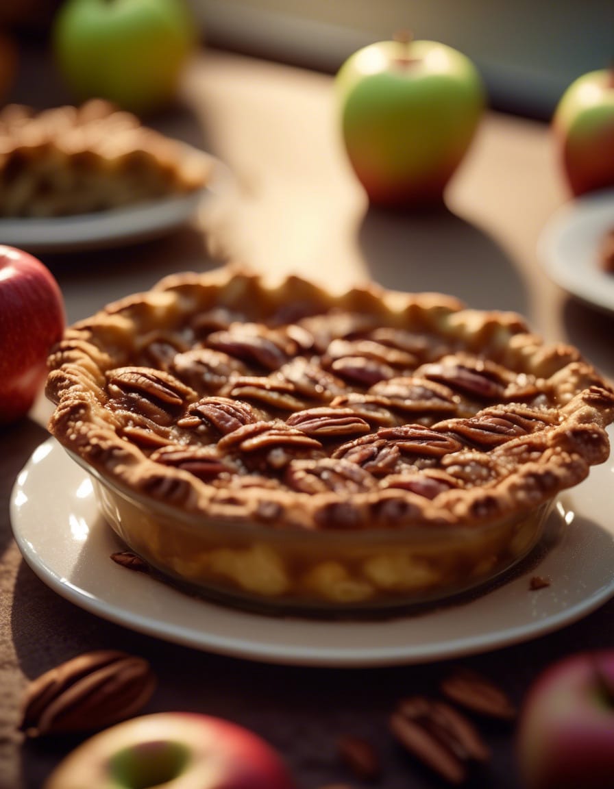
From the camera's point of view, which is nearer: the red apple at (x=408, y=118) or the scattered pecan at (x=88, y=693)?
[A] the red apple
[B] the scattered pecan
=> B
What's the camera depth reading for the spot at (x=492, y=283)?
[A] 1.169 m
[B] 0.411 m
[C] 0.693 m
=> C
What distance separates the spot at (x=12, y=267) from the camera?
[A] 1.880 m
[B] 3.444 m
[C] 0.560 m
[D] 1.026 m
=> C
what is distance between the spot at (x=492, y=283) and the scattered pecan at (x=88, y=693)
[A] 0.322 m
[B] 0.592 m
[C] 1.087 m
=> A
